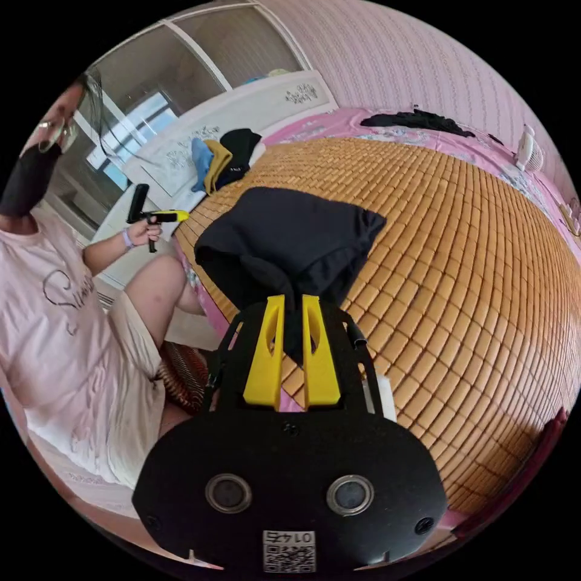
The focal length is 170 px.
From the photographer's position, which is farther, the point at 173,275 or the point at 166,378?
the point at 173,275

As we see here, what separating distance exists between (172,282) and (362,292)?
60.0 centimetres

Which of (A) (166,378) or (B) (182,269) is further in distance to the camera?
(B) (182,269)

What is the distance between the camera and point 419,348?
0.185m

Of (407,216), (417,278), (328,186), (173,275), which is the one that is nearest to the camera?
(417,278)

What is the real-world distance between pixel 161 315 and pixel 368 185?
72.6cm

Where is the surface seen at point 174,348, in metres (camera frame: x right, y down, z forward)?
(-0.400, 0.180, 0.483)

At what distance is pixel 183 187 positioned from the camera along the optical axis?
0.883 metres

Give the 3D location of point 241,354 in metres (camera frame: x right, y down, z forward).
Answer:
(-0.023, 0.027, 0.074)

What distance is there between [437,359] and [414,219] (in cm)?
27.2

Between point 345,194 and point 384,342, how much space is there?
0.367 meters

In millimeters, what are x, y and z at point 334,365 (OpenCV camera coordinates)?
(19, 31, 69)

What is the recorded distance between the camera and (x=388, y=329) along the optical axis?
21.3 cm

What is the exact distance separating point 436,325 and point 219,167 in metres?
0.979

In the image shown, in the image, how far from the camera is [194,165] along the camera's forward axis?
0.843 m

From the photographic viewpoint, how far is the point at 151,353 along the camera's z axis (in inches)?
13.80

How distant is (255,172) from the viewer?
0.685 m

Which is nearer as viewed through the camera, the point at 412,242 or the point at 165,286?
the point at 412,242

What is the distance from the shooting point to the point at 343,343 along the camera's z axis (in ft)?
0.259

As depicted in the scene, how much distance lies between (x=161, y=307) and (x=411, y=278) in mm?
661

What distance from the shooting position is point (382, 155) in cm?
41.9

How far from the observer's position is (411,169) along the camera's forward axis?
13.39 inches

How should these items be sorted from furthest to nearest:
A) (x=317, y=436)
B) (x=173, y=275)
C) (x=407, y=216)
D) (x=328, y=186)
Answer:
(x=173, y=275), (x=328, y=186), (x=407, y=216), (x=317, y=436)
